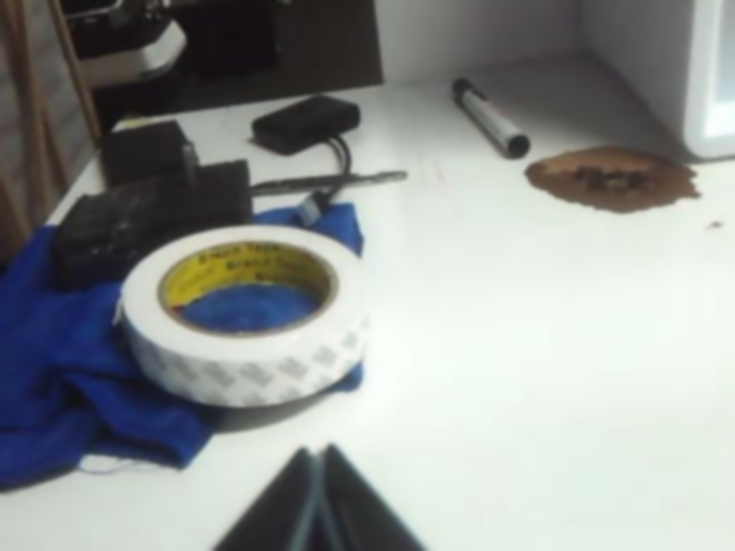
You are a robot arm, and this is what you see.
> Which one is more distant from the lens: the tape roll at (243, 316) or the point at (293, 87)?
Probably the point at (293, 87).
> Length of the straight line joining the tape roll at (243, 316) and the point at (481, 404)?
Roughly 11 cm in a straight line.
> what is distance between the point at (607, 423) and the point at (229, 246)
19 cm
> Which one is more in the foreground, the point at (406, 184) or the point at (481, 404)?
The point at (481, 404) is nearer.
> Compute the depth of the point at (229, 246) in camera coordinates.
I'd estimate 38 cm.
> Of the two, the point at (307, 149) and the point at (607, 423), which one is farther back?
That's the point at (307, 149).
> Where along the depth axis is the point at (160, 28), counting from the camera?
Roughly 269 cm.
